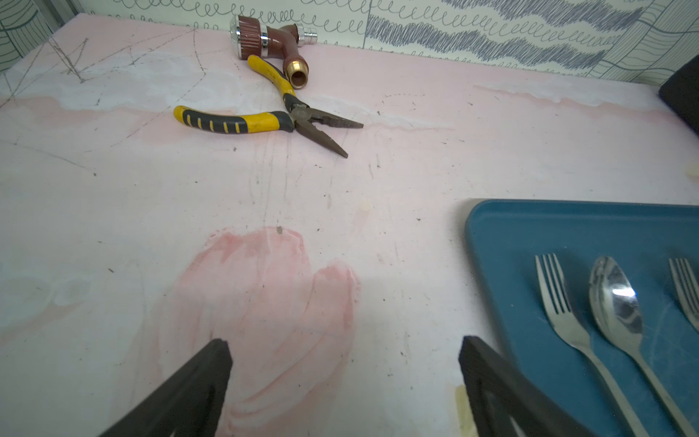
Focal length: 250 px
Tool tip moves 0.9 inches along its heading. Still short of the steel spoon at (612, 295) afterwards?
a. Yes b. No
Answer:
a. Yes
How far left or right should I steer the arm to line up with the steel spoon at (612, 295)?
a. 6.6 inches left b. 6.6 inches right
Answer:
b. 6.6 inches right
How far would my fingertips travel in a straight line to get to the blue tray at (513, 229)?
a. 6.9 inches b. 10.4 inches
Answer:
a. 6.9 inches
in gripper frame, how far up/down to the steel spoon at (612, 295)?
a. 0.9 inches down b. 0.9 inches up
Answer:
a. 0.9 inches down
